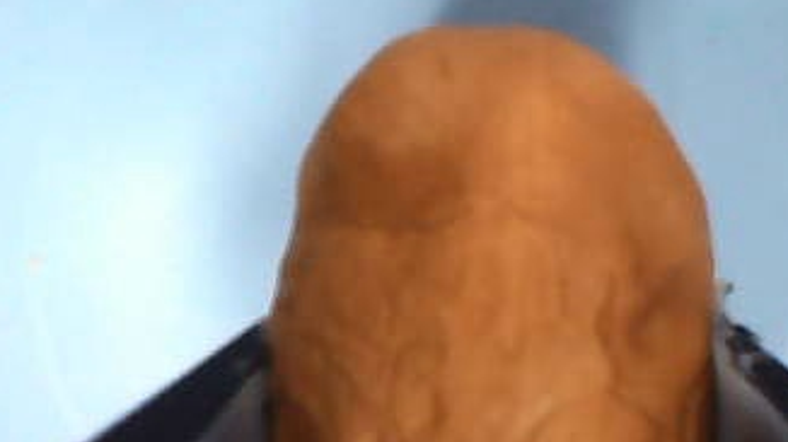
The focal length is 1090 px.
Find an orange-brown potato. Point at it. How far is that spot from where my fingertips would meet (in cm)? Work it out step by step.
Where the fingertips would meet: at (492, 348), depth ≈ 13.4 cm
Orange-brown potato: at (499, 288), depth ≈ 10.6 cm
Forward = object depth − fingertip depth = 10.6 − 13.4 = -2.8 cm
Right of the fingertips ≈ 0.1 cm
Down from the fingertips ≈ -1.1 cm
Distance = √(forward² + right² + down²) = √((-2.8)² + 0.1² + (-1.1)²) = 3.0 cm
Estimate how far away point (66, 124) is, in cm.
15.8
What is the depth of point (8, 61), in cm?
15.5
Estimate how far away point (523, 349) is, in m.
0.10
